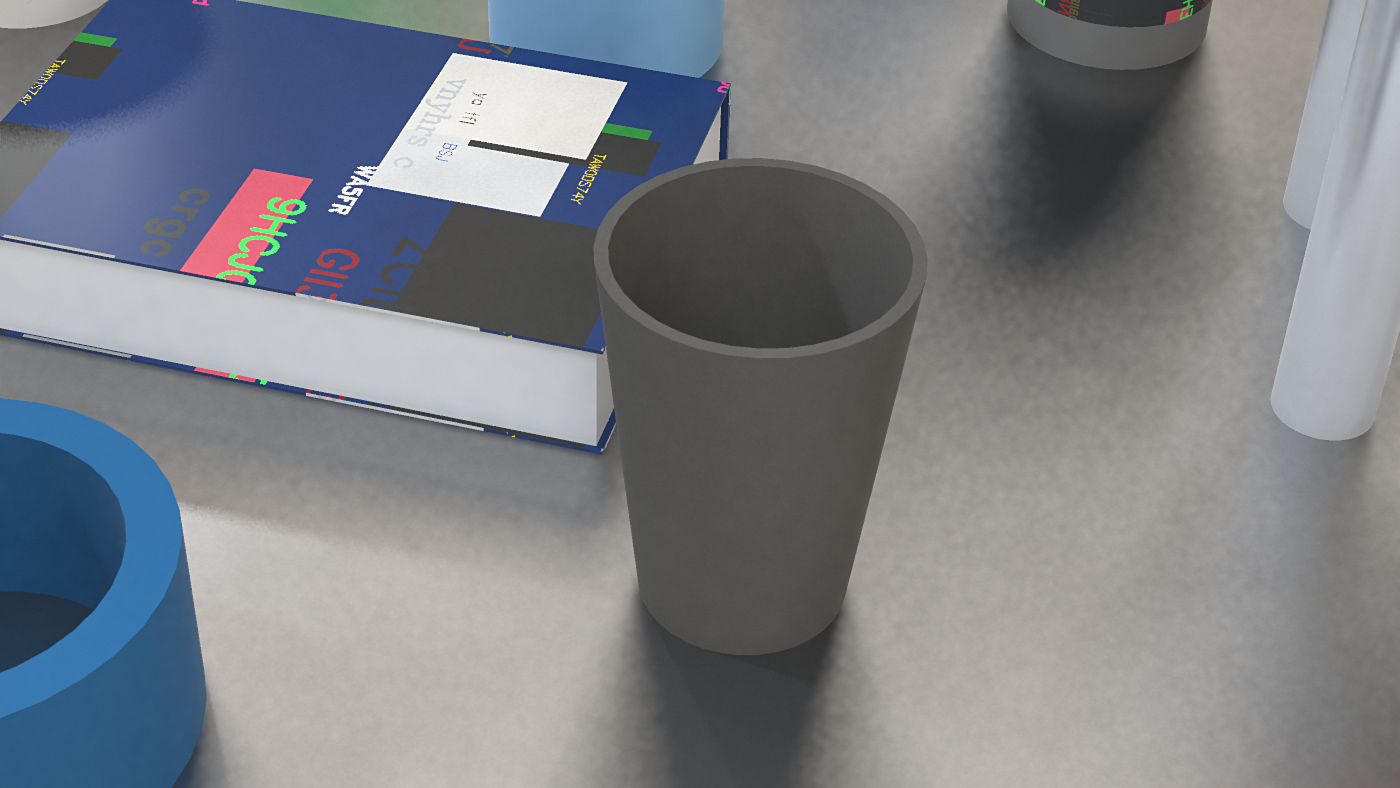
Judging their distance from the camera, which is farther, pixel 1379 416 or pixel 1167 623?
pixel 1379 416

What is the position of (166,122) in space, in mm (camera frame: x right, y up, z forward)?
(-141, 72, 625)

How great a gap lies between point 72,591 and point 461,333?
0.356 ft

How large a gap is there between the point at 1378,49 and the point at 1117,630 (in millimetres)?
142

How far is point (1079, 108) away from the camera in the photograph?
703mm

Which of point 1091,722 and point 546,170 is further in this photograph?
point 546,170

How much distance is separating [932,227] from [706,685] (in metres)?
0.185

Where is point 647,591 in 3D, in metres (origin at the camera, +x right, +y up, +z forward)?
(-0.012, -0.044, 0.532)

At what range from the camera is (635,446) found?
49.8 cm

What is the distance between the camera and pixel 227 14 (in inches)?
26.29

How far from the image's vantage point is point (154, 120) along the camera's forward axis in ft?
2.053

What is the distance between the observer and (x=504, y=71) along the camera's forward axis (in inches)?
25.56

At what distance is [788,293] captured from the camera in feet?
1.725

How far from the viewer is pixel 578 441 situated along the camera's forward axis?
579 millimetres

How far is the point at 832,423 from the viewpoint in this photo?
1.569ft

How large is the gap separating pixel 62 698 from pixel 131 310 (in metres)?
0.162

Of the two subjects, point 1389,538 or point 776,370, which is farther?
point 1389,538
